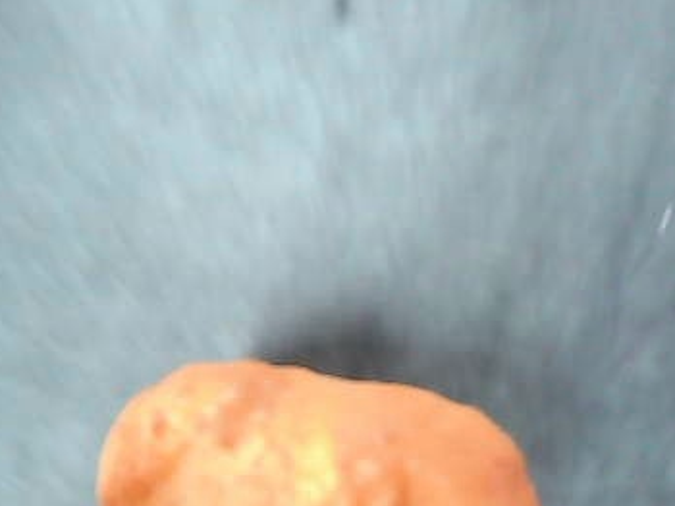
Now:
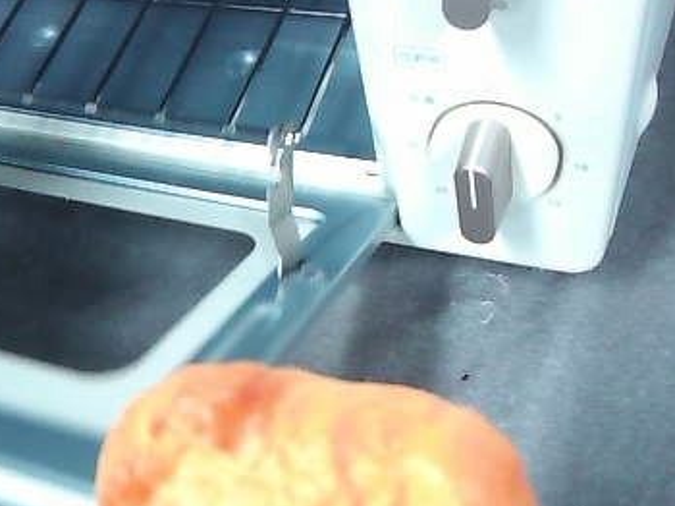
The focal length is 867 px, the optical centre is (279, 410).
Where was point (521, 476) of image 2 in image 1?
moved
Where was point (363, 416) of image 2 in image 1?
moved
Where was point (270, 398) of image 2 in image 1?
moved
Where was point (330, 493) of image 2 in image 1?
moved
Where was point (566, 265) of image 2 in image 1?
out of view
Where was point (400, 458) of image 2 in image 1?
moved
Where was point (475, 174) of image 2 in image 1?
out of view
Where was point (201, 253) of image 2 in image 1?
out of view
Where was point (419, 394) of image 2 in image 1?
moved
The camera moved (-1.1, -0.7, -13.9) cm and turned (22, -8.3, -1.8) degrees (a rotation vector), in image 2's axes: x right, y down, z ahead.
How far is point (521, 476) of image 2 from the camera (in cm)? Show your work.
Match in image 1: it moved, so can't triangulate
Depth by eye: about 9.5 cm
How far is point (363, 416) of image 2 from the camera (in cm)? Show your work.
Match in image 1: it moved, so can't triangulate
Depth by eye: about 9.5 cm
